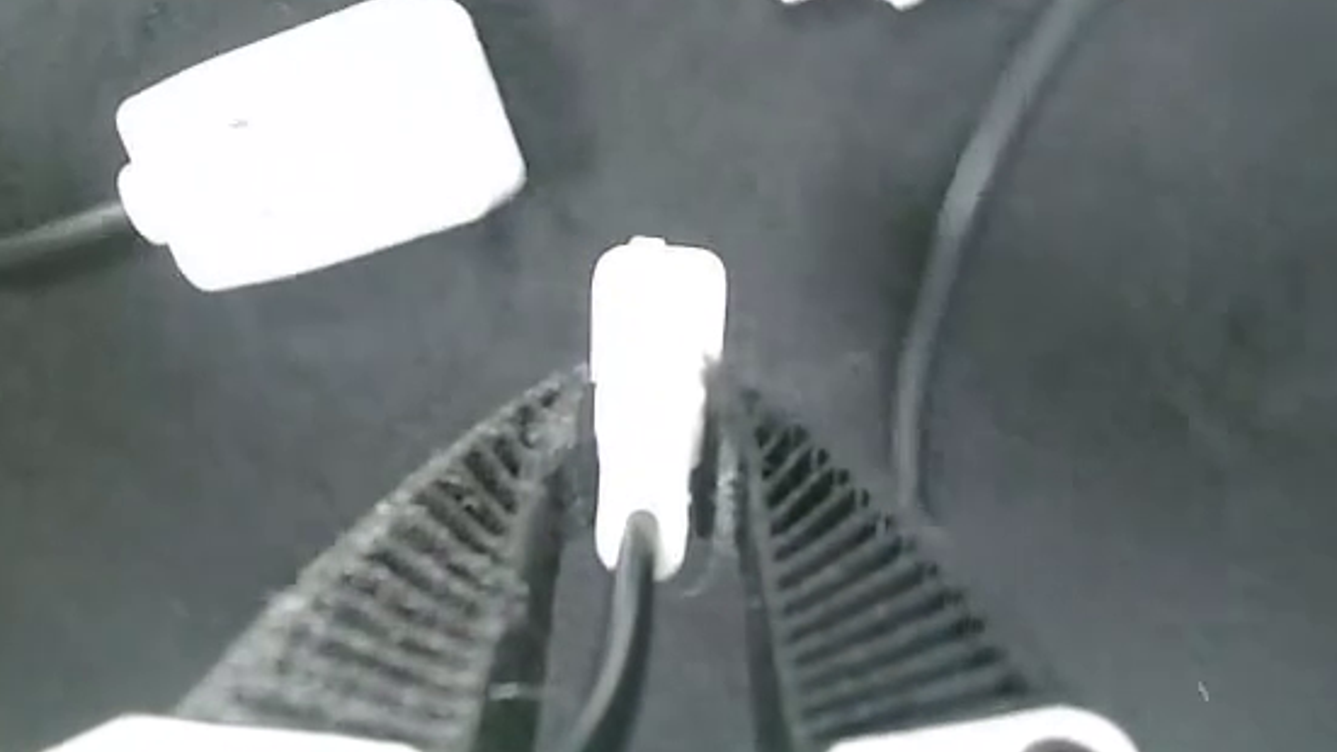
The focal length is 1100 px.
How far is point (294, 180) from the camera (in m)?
0.152
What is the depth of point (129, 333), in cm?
18.0
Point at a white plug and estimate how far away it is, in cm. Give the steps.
Position in the image: (343, 139)
Edges: (130, 214), (493, 84)
Size in the image = sqrt((493 - 130)^2 + (214 - 84)^2) = 386 px
Physical size ≈ 5.5 cm
Distance from the camera = focal length * physical size / size in the image = 1100 * 5.5 / 386 = 15.7 cm
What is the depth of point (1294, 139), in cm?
16.3
